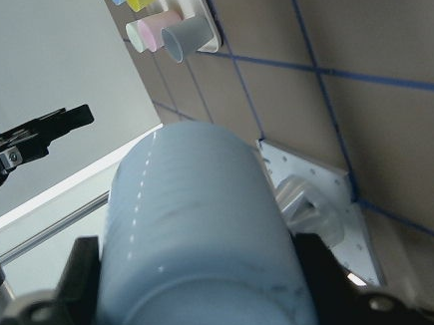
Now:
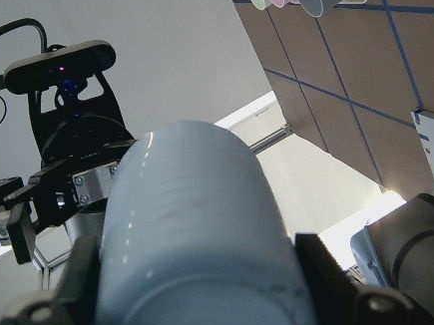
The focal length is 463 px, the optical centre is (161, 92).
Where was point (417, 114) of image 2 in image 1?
[260, 141]
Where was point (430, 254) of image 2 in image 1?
hidden
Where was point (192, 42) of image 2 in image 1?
[91, 74]
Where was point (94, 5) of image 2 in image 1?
out of view
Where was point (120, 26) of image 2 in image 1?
[19, 57]
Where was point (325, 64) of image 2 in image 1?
[197, 99]
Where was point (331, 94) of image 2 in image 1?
hidden
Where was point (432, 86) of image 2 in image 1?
[268, 119]
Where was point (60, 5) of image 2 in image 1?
out of view
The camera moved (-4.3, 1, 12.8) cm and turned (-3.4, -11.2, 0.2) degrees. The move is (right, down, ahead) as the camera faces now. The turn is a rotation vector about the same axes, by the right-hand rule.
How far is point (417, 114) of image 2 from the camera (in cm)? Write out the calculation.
In image 1: (260, 141)
Lens distortion: small
With the camera's turn undone = (260, 141) rotated by (3.4, 11.2, -0.2) degrees = (360, 115)
Parallax in x = 360 - 417 = -57 px
Pixels from centre = 360 - 161 = 199 px
Depth = (focal length × move right - pixels from centre × move ahead) / parallax = (463 × (-4.3) - 199 × 12.8) / (-57) = (-1990.9 - 2547.2) / (-57) = -4538.1 / (-57) = 79.6 cm
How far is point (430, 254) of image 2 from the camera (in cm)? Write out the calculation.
In image 1: hidden, so can't triangulate
Depth ≈ 56.2 cm
